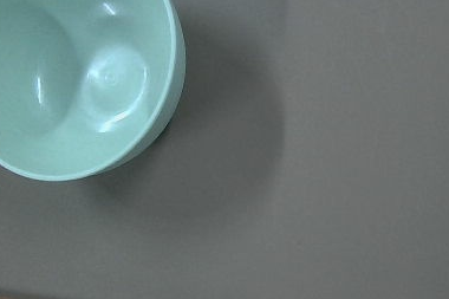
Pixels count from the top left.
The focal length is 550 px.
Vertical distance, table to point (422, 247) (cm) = 0.0
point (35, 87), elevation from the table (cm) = 1.6
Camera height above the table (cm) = 30.9
